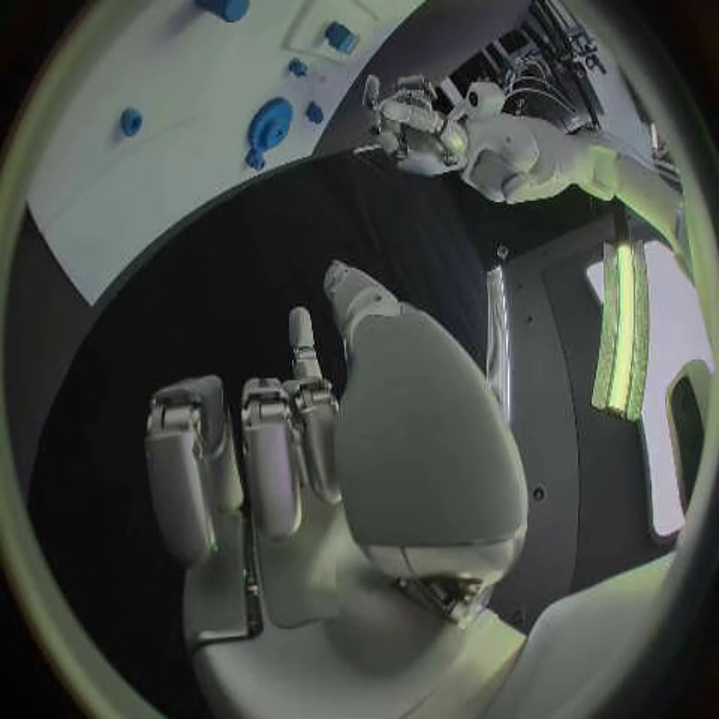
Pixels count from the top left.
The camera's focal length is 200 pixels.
Determine whether the surface at (402, 179) is positioned at a distance of less than 90 centimeters from the camera. Answer yes or no.

no

Determine whether the surface at (223, 174) is positioned at a distance of less than 40 centimeters from the camera. Answer yes or no.

yes

Determine whether the surface at (298, 141) is positioned at a distance of less than 10 centimeters from the camera. Answer yes or no.

no

Determine whether the surface at (408, 180) is positioned at a distance of less than 59 centimeters from the camera. Answer yes or no.

no

Determine whether the surface at (393, 187) is positioned at a distance of less than 200 centimeters from the camera. Answer yes or no.

yes

Determine whether the surface at (216, 199) is positioned at a distance of less than 40 centimeters from the camera. Answer yes or no.

yes

